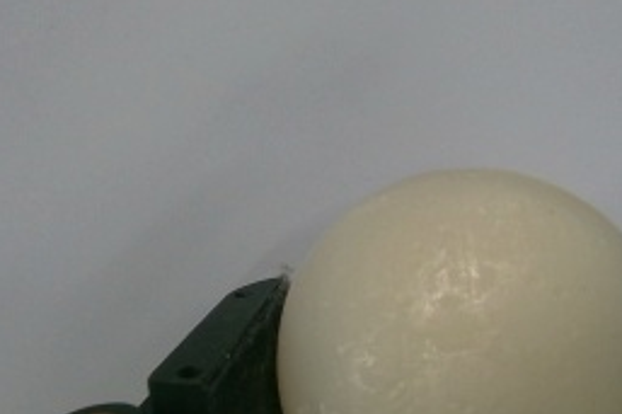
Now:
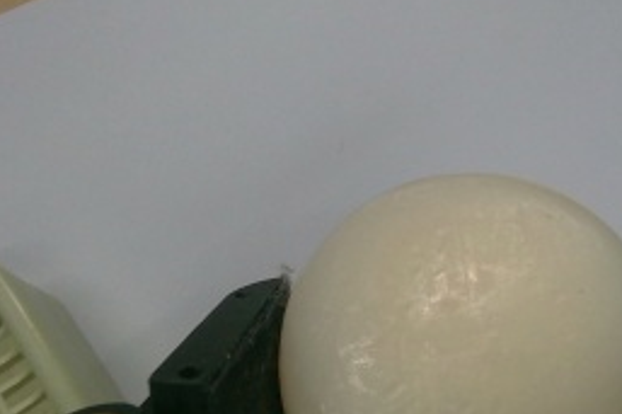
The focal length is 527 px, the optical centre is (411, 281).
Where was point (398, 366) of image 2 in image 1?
moved
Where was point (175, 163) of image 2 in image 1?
out of view
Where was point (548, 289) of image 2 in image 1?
moved
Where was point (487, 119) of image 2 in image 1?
[145, 51]
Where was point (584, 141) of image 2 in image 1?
[298, 67]
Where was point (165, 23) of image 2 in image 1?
out of view
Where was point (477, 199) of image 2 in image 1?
moved
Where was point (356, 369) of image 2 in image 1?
moved
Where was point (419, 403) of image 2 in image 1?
moved
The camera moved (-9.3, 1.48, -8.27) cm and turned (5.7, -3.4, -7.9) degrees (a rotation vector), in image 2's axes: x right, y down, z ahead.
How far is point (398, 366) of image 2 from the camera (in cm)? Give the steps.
Same point in image 1: it moved, so can't triangulate
Depth by eye ≈ 7.3 cm
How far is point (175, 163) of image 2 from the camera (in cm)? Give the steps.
Same point in image 1: out of view, so can't triangulate
Depth by eye ≈ 23.2 cm
